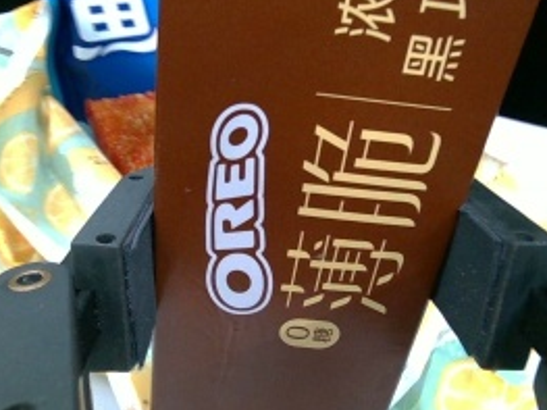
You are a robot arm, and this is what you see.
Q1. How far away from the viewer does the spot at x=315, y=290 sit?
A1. 8.3 centimeters

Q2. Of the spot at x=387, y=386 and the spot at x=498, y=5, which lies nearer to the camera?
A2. The spot at x=498, y=5

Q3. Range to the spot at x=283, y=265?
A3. 8.0 centimeters

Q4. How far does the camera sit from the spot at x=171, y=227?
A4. 7.9 centimeters

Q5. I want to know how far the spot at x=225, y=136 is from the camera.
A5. 7.0 centimeters

